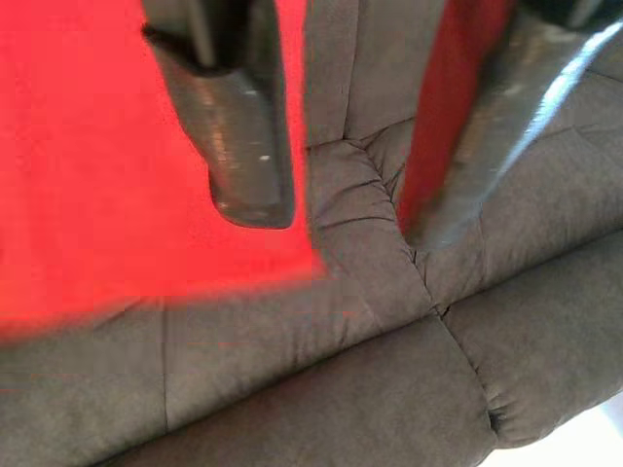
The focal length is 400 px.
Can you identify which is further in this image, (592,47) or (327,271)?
(327,271)

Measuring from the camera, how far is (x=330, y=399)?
1.825 feet

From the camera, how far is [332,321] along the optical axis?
0.617m

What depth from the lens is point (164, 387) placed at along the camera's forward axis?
55.7 cm

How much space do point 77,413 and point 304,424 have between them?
0.310m

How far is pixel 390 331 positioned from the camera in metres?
0.637

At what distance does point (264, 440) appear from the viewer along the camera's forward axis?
0.524 metres

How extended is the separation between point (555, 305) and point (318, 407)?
389mm

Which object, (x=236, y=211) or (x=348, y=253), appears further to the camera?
(x=348, y=253)

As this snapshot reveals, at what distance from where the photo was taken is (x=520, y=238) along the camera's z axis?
0.619 metres

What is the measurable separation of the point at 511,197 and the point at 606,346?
249mm

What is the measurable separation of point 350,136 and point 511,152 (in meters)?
0.557

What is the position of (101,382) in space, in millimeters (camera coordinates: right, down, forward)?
(-296, 209, 547)

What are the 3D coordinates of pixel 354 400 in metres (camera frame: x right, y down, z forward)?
(0.056, 0.237, 0.557)

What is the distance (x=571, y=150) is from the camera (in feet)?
1.983

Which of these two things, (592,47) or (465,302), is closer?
(592,47)

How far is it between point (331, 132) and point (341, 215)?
131 mm

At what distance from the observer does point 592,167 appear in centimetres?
60.2

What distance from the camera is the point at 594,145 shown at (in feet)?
1.974

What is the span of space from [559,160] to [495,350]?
30.8 centimetres

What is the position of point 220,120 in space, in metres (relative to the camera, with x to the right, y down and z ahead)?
(-0.014, -0.017, 0.060)
